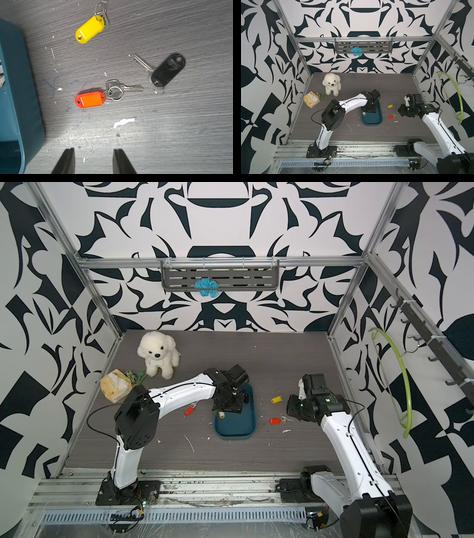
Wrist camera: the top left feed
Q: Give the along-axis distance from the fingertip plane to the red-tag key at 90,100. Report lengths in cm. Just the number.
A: 12.3
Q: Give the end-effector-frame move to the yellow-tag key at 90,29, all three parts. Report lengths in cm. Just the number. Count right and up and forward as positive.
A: -1.4, +4.2, +15.5
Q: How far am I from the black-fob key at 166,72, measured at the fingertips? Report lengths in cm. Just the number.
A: 14.3
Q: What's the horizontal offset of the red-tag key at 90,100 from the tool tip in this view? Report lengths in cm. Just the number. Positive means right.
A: -1.5
